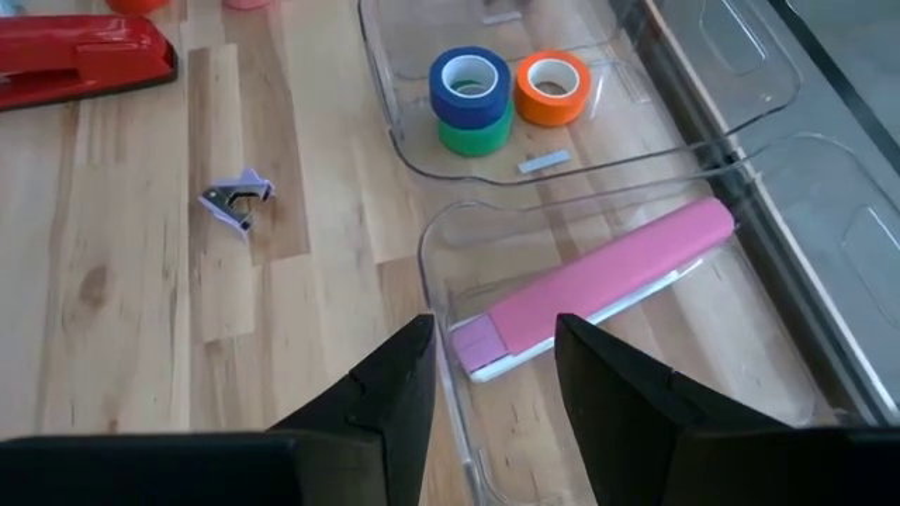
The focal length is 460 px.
Question: To slide the pink stapler at pixel 592,288 to the nearest side edge of the photo, which way should it move, right or left?
Answer: right

Question: Which of the image's two halves, right or left, should you print if you want the red stapler at pixel 73,56 out of the print?
Answer: right

Question: Which side of the red stapler at pixel 73,56 is its far side from the gripper, right or left, as the camera sees it?
Answer: left

Question: To close the sideways distance to the orange tape roll at pixel 549,107, should the arm shift right or left as seen by the wrist camera?
Answer: right

Question: In a NumPy image array indexed as img[row, col] with row 0 at the top, is the row index of the pink stapler at pixel 592,288 larger than that of the blue roll at pixel 470,79?
Answer: yes

